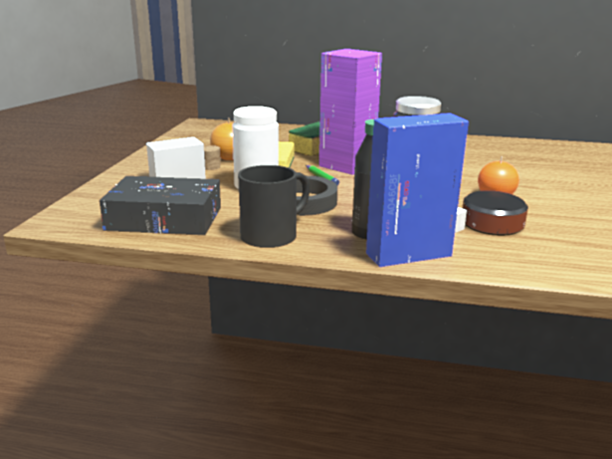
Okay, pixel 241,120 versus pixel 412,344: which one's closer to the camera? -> Pixel 241,120
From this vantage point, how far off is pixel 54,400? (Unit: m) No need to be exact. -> Around 1.4 metres
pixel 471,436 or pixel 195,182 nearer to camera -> Pixel 195,182
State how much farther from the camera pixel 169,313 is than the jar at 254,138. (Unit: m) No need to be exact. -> Around 0.9 metres
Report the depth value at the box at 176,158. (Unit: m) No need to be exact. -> Around 0.9 metres
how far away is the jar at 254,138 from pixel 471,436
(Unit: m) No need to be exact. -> Around 0.9 metres
